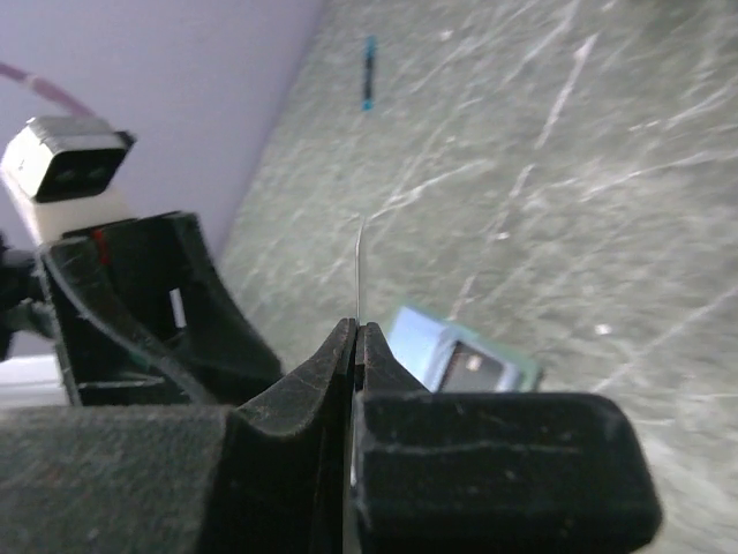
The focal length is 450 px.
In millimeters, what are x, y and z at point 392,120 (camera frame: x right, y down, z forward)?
(17, -177, 525)

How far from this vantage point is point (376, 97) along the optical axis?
0.561 m

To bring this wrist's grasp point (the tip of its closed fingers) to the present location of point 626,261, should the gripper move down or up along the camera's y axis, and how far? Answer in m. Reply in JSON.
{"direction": "up", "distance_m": 0.025}

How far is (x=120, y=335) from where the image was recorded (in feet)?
0.763

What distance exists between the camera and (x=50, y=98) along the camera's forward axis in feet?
1.959

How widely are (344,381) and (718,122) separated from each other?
31.4 centimetres

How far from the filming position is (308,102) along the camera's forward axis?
69.0 centimetres

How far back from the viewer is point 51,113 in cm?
60.3

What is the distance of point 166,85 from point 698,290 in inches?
27.76

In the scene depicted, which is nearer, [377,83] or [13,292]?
[13,292]

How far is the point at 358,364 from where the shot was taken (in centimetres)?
10.3

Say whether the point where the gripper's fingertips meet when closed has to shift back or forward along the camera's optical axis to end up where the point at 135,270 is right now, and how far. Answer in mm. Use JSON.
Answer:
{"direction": "forward", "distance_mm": 114}

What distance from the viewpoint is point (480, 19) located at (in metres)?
0.463

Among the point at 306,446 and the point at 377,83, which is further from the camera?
the point at 377,83

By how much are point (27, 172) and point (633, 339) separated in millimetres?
360

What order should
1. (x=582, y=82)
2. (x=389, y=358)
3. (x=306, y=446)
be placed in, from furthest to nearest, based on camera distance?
(x=582, y=82) > (x=389, y=358) > (x=306, y=446)

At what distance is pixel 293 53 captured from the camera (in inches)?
29.48

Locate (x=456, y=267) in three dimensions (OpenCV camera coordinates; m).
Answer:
(0.070, -0.006, 0.405)

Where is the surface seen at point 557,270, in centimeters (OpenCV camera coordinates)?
(13.3, -0.2, 33.6)

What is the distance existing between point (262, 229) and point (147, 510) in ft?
2.266

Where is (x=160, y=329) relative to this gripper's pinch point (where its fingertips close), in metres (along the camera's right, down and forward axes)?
(-0.132, 0.018, 0.133)

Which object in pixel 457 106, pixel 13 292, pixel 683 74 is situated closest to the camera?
pixel 13 292

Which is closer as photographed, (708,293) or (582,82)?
(708,293)

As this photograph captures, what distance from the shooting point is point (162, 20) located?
0.636 m

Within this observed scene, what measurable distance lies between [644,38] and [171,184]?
654 millimetres

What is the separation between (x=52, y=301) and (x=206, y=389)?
0.090 meters

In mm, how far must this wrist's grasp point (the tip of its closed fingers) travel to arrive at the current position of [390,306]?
305
